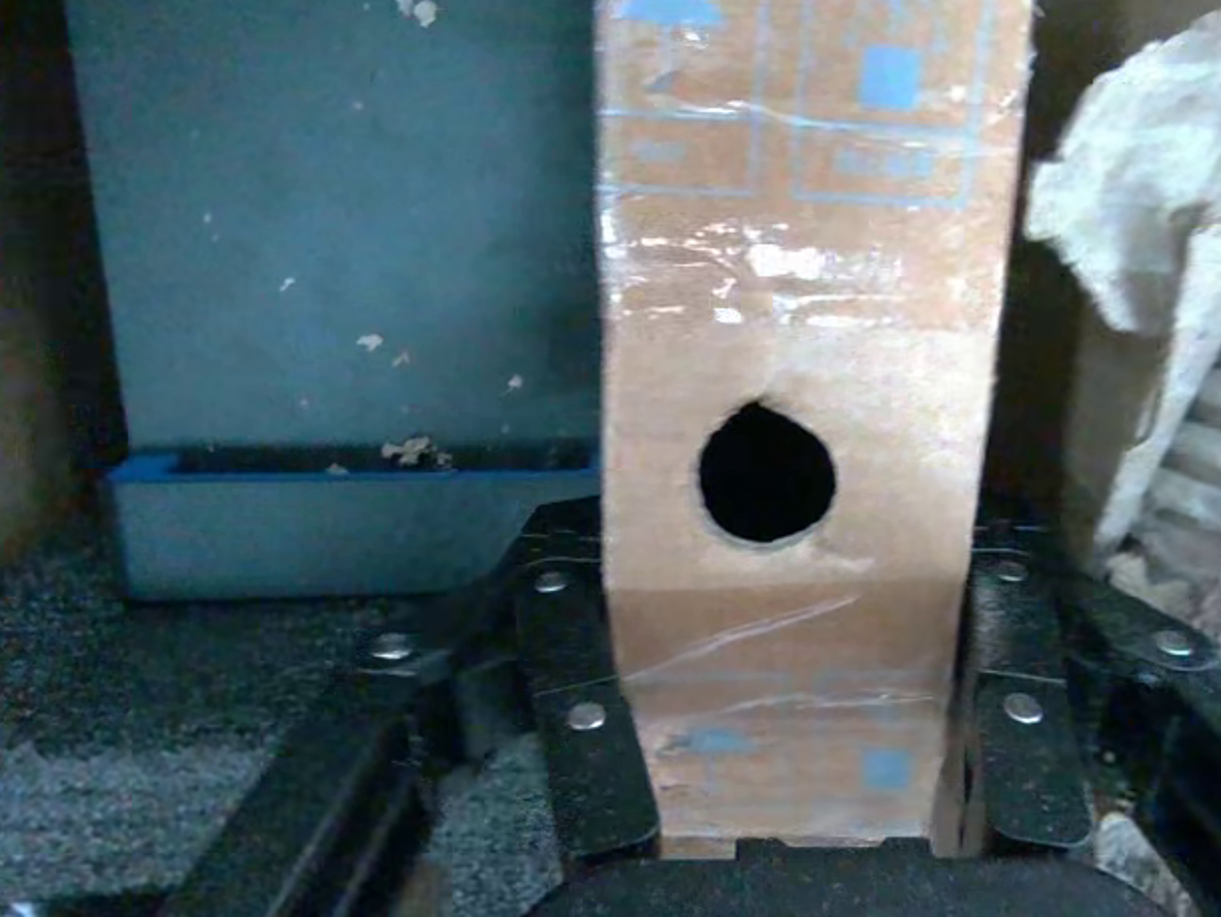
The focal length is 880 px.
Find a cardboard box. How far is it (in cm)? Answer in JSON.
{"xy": [815, 75], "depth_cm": 9.4}
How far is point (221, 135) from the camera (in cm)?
20.1
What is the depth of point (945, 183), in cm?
9.7
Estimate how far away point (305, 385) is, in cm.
22.1
